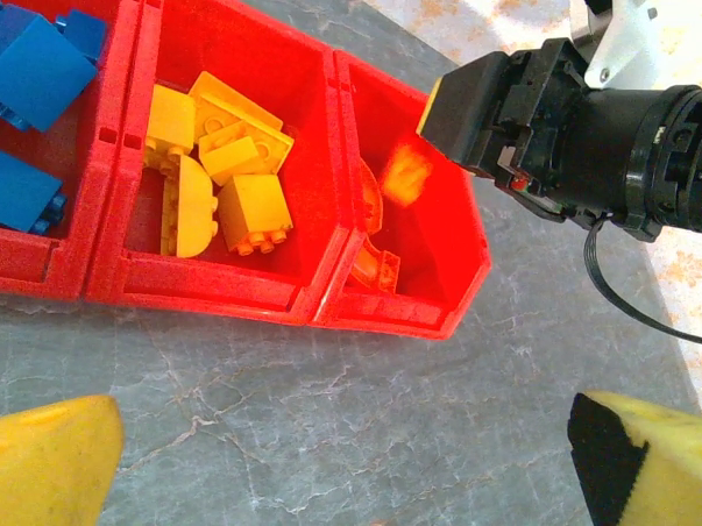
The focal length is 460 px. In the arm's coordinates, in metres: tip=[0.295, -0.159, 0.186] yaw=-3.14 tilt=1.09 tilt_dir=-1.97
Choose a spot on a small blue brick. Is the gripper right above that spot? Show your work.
Small blue brick: pixel (84, 30)
Where the gripper would land: (127, 463)
Gap right in the image ≈ -0.079 m
Gap up in the image ≈ 0.216 m
Image right, in the arm's axes = (cos(yaw), sin(yaw)) = (cos(-3.14), sin(-3.14)) = (-1.000, -0.002)
Image up, in the arm's axes = (-sin(yaw), cos(yaw)) = (0.002, -1.000)
Move = gap right × image right + gap up × image up = -0.079 × (-1.000, -0.002) + 0.216 × (0.002, -1.000) = (0.079, -0.216) m
Target = tip + move = (0.295, -0.159) + (0.079, -0.216) = (0.374, -0.375) m
Length of the move = √(0.079² + (-0.216)²) = 0.230 m
Lined up (within 0.02 m)? 0.230 ≥ 0.02, so no
